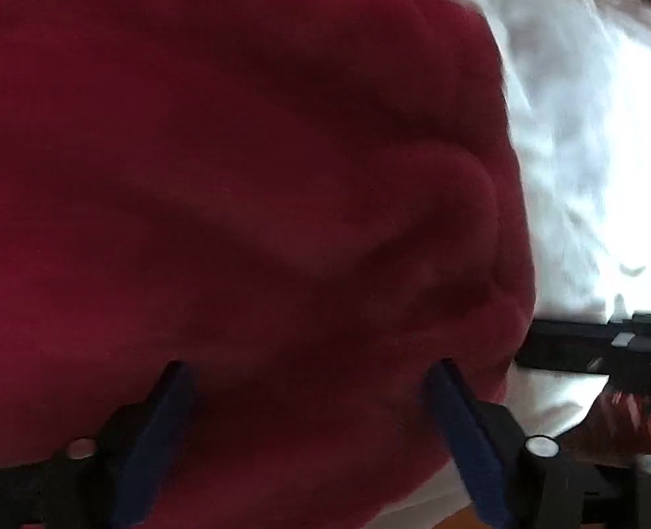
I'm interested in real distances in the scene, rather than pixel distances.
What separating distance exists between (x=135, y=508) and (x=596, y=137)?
41.3 cm

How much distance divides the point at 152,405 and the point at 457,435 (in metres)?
0.077

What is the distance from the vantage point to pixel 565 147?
312mm

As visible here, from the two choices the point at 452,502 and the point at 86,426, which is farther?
the point at 452,502

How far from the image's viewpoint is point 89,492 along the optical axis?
2.48 inches

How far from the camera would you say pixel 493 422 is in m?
0.088

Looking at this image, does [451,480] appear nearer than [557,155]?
Yes

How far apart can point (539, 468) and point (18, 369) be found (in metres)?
0.136

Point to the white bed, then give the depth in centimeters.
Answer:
(582,99), 30.9 centimeters

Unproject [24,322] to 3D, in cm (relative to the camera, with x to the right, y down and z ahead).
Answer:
(-8.6, 1.7, 9.4)

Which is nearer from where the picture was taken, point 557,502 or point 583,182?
point 557,502

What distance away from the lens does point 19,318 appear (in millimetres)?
94

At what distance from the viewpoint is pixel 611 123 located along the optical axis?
1.013 ft

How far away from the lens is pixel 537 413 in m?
0.243

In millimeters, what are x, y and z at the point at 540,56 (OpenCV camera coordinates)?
(206, -196, 318)

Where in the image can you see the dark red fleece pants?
(158, 218)

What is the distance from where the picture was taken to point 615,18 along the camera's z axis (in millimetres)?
338

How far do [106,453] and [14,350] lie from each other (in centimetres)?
5.1

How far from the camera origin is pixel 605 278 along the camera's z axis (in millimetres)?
304
